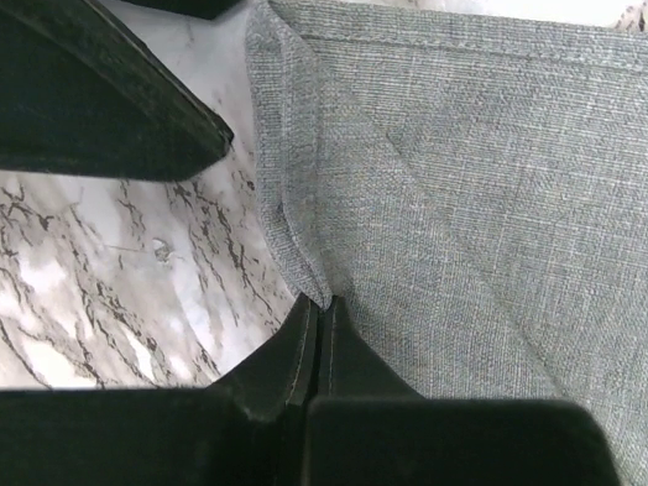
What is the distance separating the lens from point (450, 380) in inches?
5.78

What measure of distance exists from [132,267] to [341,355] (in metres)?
0.097

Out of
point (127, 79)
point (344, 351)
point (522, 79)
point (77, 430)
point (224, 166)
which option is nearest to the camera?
point (77, 430)

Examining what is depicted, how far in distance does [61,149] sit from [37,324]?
4.77 inches

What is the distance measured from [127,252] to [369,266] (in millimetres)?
80

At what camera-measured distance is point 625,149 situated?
0.126 meters

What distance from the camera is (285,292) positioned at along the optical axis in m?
0.155

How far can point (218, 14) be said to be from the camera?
14.0 cm

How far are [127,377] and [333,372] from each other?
4.49 inches

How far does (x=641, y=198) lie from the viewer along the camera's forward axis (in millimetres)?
128

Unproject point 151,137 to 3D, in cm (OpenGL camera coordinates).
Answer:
(-2.7, 1.7, -7.8)

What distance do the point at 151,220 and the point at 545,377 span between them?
13.2 centimetres

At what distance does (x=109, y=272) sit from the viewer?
0.165 metres

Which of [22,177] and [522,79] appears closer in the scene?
[522,79]

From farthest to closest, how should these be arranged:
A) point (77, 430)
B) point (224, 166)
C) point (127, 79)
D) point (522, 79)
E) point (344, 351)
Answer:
1. point (224, 166)
2. point (522, 79)
3. point (344, 351)
4. point (127, 79)
5. point (77, 430)

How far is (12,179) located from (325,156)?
0.106 meters

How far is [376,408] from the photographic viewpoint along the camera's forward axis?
32 mm

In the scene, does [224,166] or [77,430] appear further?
[224,166]

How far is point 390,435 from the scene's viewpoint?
0.102 ft

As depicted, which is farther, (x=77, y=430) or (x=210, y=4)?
(x=210, y=4)

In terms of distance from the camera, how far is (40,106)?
7.2cm

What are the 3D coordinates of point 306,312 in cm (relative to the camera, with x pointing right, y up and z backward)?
(-0.4, -1.8, -12.3)

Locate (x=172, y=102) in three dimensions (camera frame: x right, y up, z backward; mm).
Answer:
(-23, 22, -75)
